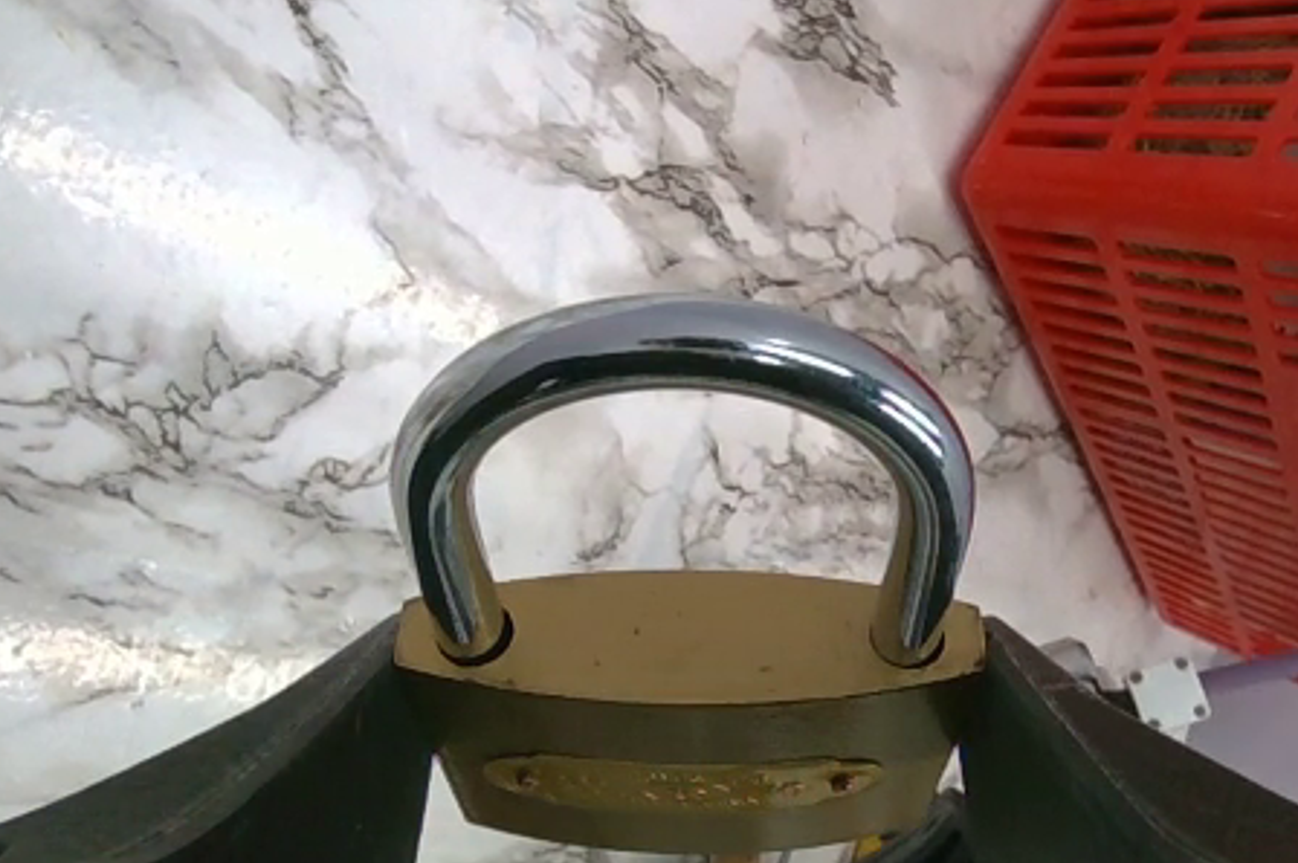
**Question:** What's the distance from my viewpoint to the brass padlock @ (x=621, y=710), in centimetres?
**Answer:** 12.4 cm or so.

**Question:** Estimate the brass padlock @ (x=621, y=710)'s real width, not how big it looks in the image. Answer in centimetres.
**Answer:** That'd be about 5.6 cm.

